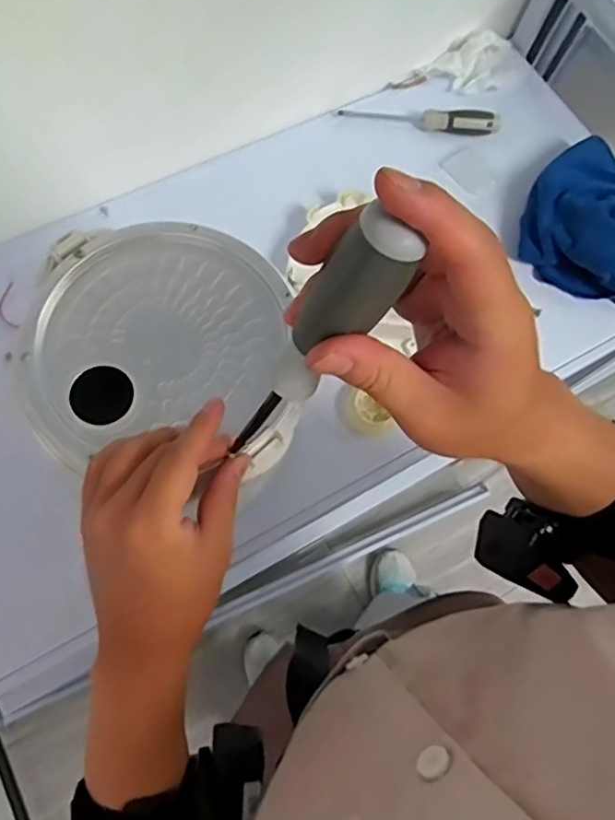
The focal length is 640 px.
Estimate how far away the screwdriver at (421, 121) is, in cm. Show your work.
Edge pixels: (337, 116), (499, 116)
True size parallel to the image plane ≈ 19.1 cm
Size in pixels = 499 − 337 = 162 px
Depth = focal length × true size / size in pixels = 640 × 19.1 / 162 = 75.5 cm
